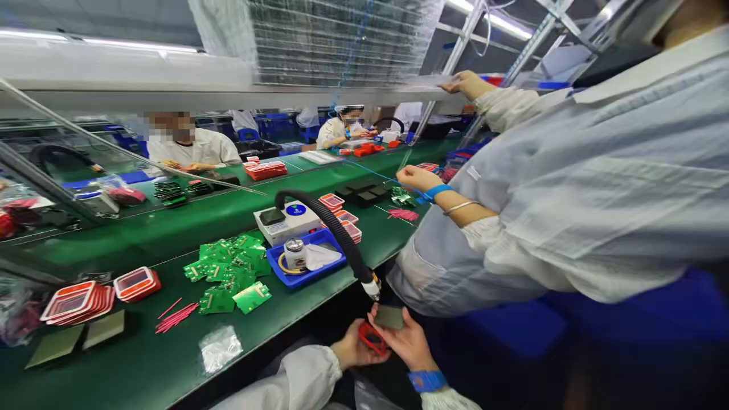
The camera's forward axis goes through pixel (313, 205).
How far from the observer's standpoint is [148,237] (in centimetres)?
69.7

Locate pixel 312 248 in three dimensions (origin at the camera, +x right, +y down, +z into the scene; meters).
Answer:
(-0.004, 0.165, 0.524)

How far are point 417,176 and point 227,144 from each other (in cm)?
110.5

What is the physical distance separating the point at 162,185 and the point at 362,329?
1028mm

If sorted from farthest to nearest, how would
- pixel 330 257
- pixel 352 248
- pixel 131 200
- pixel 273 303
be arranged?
pixel 131 200 > pixel 330 257 > pixel 273 303 > pixel 352 248

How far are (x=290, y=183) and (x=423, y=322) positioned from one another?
5.127 ft

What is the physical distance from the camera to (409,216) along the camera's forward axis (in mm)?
698

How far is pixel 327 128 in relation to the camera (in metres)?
1.435

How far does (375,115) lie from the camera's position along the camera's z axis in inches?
153.52

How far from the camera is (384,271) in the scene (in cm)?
70.1

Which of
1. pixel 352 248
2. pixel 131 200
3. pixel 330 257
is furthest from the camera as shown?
pixel 131 200

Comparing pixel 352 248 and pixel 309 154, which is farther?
pixel 309 154

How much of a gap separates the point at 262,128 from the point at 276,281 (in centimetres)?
476.5

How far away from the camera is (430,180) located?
36.3 centimetres

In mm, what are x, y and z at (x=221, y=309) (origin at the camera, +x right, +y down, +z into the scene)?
(-199, 299, 394)

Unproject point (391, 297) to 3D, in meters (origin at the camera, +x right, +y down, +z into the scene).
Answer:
(0.314, 0.489, 0.734)

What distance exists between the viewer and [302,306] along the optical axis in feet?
1.347

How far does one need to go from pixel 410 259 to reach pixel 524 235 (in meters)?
0.324

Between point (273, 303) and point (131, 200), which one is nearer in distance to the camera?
point (273, 303)

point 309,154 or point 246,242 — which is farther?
point 309,154

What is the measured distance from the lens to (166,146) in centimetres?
98.8

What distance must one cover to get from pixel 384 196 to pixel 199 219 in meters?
0.757

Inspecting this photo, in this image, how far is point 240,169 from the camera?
3.909 feet
